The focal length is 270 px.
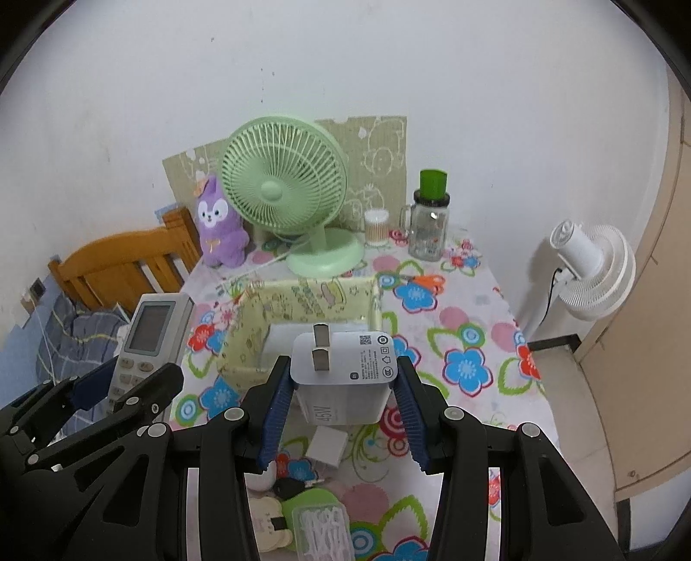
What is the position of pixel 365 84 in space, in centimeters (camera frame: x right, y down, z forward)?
(4.4, -43.0, 41.4)

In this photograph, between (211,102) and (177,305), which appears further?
(211,102)

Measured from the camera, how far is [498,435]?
0.068 meters

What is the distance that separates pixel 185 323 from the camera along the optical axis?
14.9 centimetres

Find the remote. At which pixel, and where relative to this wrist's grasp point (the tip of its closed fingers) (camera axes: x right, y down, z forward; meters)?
(151, 341), offset (-0.120, -0.008, 0.002)

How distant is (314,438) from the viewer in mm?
290

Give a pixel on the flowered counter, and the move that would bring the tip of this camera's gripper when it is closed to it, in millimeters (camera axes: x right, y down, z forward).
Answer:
(467,319), offset (211, 6, 293)

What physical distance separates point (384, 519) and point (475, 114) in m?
0.738

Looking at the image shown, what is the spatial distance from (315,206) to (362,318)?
189 mm

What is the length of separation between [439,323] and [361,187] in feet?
1.181

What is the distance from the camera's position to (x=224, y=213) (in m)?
0.535

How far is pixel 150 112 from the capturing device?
0.400 meters

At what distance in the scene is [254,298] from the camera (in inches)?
15.54

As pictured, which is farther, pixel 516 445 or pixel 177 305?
pixel 177 305

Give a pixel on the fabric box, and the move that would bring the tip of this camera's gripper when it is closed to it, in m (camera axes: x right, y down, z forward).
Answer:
(302,298), offset (-0.063, -0.032, 0.271)

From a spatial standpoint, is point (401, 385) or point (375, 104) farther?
point (375, 104)

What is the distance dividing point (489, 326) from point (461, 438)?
405 millimetres

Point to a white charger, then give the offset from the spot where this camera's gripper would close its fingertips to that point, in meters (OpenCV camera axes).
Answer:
[343, 378], offset (-0.001, -0.002, -0.021)

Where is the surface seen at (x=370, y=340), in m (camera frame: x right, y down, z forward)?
(0.012, 0.021, 0.121)

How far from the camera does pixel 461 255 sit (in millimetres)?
552

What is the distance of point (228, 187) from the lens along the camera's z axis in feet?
1.285
